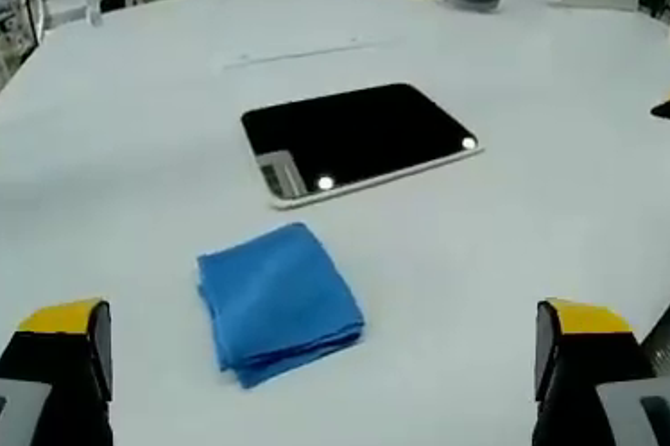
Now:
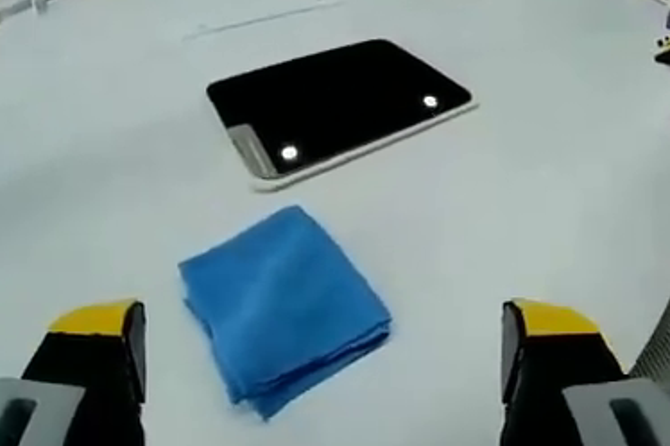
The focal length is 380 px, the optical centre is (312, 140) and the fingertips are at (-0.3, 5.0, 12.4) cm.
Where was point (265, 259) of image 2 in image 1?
[267, 263]
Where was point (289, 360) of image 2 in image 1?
[270, 344]
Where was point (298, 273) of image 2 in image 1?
[292, 277]
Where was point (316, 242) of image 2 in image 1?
[312, 254]
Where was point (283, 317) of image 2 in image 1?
[272, 310]
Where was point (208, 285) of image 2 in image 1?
[219, 277]
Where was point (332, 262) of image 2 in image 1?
[322, 271]
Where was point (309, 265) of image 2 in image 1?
[302, 272]
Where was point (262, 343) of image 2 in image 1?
[252, 326]
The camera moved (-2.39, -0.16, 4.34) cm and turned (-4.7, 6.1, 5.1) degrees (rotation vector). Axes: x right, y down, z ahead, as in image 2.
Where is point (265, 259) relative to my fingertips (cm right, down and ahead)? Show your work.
Same point in image 1: (267, 263)
Lens distortion: small
Corrected for the turn = (267, 263) rotated by (4.7, -6.1, -5.1) degrees = (237, 236)
Shift in x = 237 - 265 = -28 px
Pixels from centre = 237 - 312 = -75 px
Depth = (focal length * move right - pixels from centre * move ahead) / shift = (380 * (-2.39) - (-75) * 4.34) / (-28) = (-908.2 - (-325.5)) / (-28) = -582.7 / (-28) = 20.8 cm
Right of the camera ~ -2.7 cm
Down from the camera ~ 6.8 cm
From the fingertips = (right, down, depth) - fingertips = (-2.7, 6.8, 20.8) - (-0.3, 5.0, 12.4) = (-2.4, 1.8, 8.4) cm
Would closing now pinch that exact spot? no
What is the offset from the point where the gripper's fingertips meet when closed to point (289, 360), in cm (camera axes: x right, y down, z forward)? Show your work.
Same point in image 1: (270, 344)
Lens distortion: large, but it has little effect on this depth
Corrected for the turn = (270, 344) rotated by (4.7, -6.1, -5.1) degrees = (248, 313)
Shift in y = 313 - 360 = -47 px
Pixels from centre = 313 - 140 = 173 px
Depth = (focal length * move down - pixels from centre * move ahead) / shift = (380 * (-0.16) - 173 * 4.34) / (-47) = (-60.8 - 750.82) / (-47) = -811.62 / (-47) = 17.3 cm
Right of the camera ~ -1.2 cm
Down from the camera ~ 11.4 cm
From the fingertips = (right, down, depth) - fingertips = (-1.2, 11.4, 17.3) - (-0.3, 5.0, 12.4) = (-0.9, 6.4, 4.9) cm
Would closing now pinch that exact spot? no
